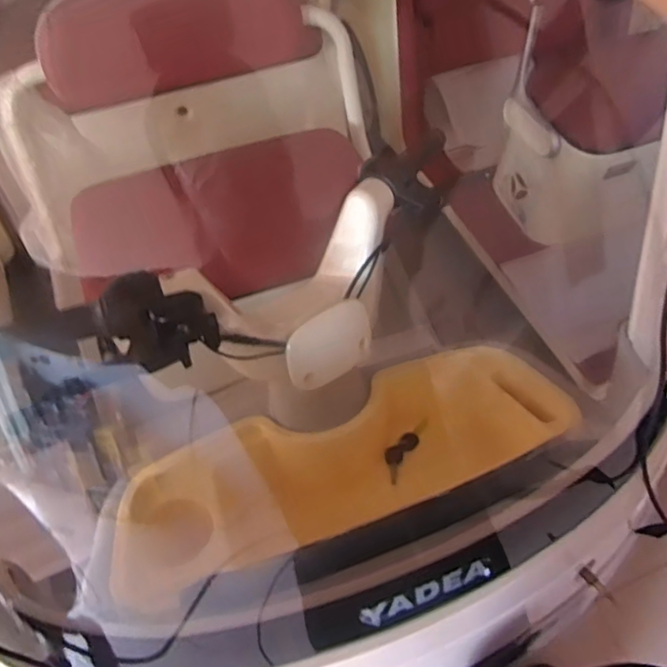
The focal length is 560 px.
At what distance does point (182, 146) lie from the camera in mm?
1560

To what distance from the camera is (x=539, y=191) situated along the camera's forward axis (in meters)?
1.564

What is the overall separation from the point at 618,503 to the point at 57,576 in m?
0.637

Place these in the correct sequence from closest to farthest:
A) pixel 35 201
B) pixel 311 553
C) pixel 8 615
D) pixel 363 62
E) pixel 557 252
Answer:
pixel 8 615 → pixel 311 553 → pixel 35 201 → pixel 557 252 → pixel 363 62

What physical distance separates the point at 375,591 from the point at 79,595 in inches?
13.67

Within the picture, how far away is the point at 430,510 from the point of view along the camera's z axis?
677 mm

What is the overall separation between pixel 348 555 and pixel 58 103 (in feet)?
3.249

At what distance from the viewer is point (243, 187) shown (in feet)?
1.450

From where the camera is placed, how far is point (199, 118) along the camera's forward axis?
155.7cm

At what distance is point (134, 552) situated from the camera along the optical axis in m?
0.653

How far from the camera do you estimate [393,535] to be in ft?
2.193

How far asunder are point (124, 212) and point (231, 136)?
0.555 metres

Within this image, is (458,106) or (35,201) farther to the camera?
(458,106)

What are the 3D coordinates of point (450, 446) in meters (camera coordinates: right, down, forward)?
(0.172, 0.167, 0.822)

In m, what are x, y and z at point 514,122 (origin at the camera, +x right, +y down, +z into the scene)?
(0.484, -0.562, 1.494)

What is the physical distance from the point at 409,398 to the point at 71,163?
0.851 meters

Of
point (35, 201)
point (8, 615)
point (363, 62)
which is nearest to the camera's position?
point (8, 615)

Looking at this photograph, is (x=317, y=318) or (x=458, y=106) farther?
(x=458, y=106)

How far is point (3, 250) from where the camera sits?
1.588 m

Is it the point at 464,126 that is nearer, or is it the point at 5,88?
the point at 5,88

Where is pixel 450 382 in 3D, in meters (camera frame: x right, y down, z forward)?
(0.179, 0.074, 0.853)

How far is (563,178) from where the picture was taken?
1435 millimetres

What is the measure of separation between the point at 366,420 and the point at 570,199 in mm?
971
